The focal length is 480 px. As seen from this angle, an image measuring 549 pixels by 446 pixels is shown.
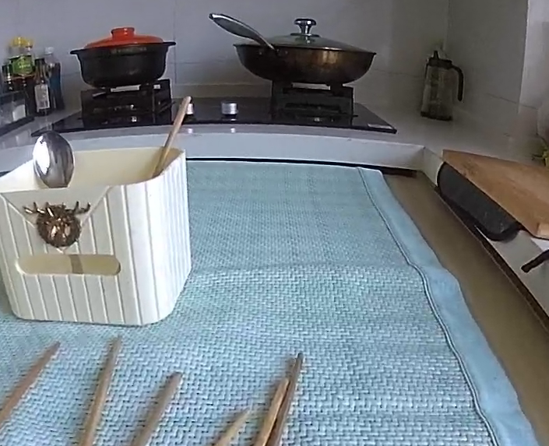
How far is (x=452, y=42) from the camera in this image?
1274 mm

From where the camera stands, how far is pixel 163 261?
384 mm

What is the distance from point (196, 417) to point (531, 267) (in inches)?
13.57

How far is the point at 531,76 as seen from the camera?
885 millimetres

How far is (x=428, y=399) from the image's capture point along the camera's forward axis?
320 millimetres

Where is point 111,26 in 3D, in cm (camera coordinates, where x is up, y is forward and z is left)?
(62.5, 131.7, 46.0)

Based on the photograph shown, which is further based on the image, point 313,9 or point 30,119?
point 313,9

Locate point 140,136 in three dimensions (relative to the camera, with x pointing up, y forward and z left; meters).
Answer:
(0.169, 0.858, 0.240)

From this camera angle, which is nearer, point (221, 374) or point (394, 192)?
point (221, 374)

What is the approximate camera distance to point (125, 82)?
42.62 inches

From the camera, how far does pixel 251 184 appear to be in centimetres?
76.6

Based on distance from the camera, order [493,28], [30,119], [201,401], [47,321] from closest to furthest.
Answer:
[201,401], [47,321], [493,28], [30,119]

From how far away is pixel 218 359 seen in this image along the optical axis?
0.351 meters

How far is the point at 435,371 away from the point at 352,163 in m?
0.571

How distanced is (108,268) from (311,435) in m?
0.208

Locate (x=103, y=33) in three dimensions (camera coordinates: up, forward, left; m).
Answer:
(0.607, 1.321, 0.488)

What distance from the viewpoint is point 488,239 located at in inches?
22.37

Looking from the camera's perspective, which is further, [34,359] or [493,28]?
[493,28]

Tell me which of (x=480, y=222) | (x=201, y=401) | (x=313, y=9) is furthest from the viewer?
(x=313, y=9)

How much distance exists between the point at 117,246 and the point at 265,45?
0.728 m

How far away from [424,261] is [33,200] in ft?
1.356

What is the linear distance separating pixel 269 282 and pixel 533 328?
27.4cm

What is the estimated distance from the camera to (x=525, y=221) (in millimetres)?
487
